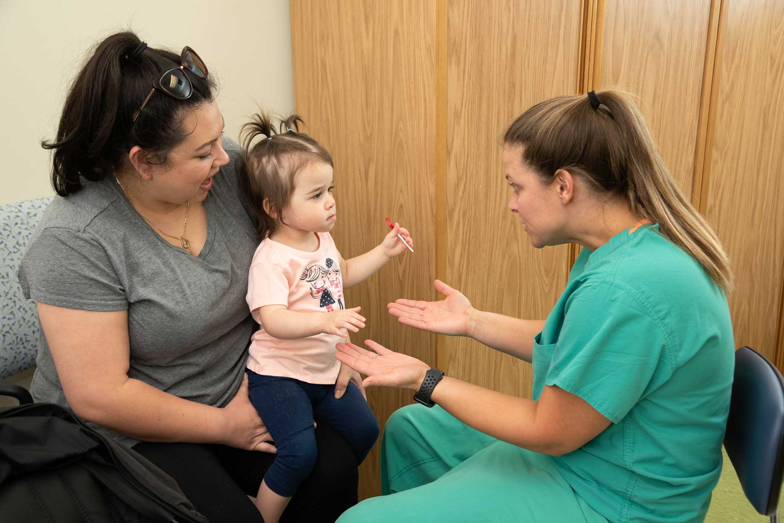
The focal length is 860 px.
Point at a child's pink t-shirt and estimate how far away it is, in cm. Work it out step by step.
Position in the image: (299, 297)
Endpoints: (295, 250), (295, 378)
Span in the image = 378 − 250 = 128 px
Physical span ≈ 22.2 cm
Distance = focal length × physical span ÷ span in the image = 860 × 22.2 ÷ 128 = 149.2 cm
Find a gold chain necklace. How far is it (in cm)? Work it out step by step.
Position in the image: (156, 227)
Endpoints: (111, 173), (190, 242)
Span in the image = √((190 − 111)² + (242 − 173)²) = 105 px
Physical span ≈ 17.3 cm
Distance = focal length × physical span ÷ span in the image = 860 × 17.3 ÷ 105 = 141.7 cm
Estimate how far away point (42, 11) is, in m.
1.57
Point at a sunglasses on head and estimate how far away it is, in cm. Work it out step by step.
Position in the image: (177, 78)
Endpoints: (131, 120), (201, 58)
Span in the image = √((201 − 131)² + (120 − 58)²) = 94 px
Physical span ≈ 14.1 cm
Distance = focal length × physical span ÷ span in the image = 860 × 14.1 ÷ 94 = 129.0 cm
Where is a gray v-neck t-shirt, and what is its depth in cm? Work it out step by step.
Position in the image: (149, 288)
Endpoints: (36, 232), (250, 335)
Span in the image = √((250 − 36)² + (335 − 232)²) = 237 px
Physical span ≈ 37.7 cm
Distance = focal length × physical span ÷ span in the image = 860 × 37.7 ÷ 237 = 136.8 cm
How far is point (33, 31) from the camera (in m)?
1.56
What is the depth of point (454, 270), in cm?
176.7
